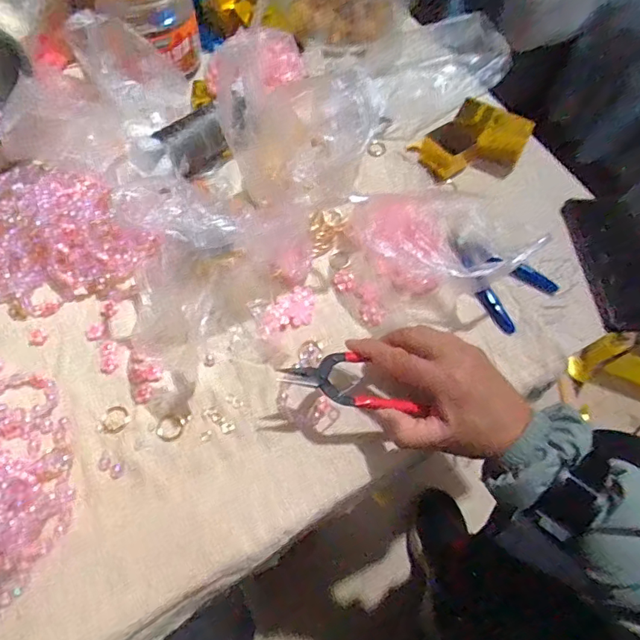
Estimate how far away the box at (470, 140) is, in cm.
54.0
